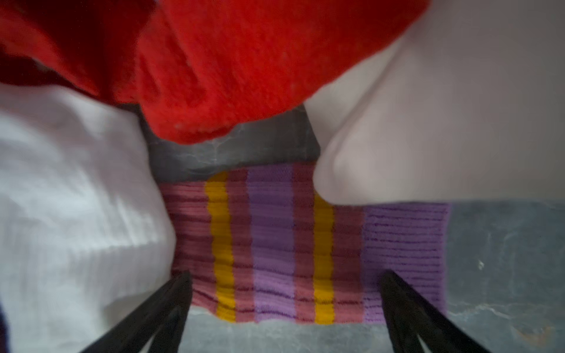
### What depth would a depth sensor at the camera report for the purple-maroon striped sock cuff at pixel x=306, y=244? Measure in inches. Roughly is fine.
4

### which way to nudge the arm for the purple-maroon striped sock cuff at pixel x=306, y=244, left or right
right

